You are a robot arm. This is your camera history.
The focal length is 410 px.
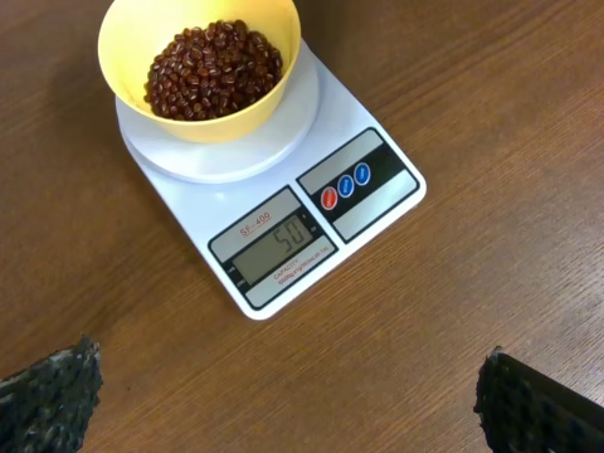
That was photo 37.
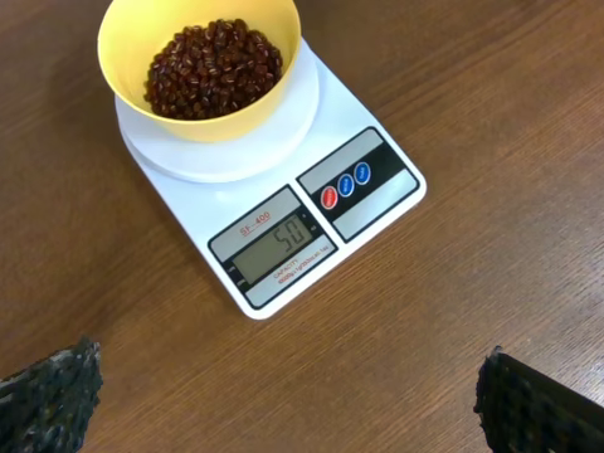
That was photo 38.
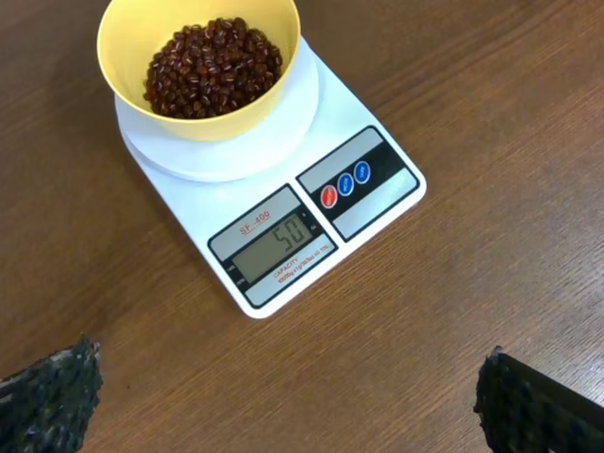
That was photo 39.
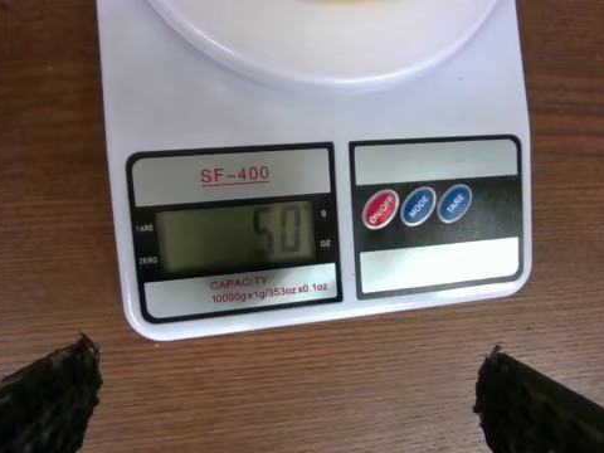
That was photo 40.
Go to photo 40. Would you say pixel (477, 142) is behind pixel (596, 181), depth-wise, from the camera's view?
no
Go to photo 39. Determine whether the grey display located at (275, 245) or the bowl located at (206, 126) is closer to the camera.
bowl
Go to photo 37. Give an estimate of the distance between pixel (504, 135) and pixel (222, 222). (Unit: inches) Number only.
8.7
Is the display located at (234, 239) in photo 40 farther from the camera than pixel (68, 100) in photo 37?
no
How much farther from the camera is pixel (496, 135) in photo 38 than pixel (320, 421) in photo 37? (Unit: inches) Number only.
2.2
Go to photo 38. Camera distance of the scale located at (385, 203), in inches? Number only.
11.0
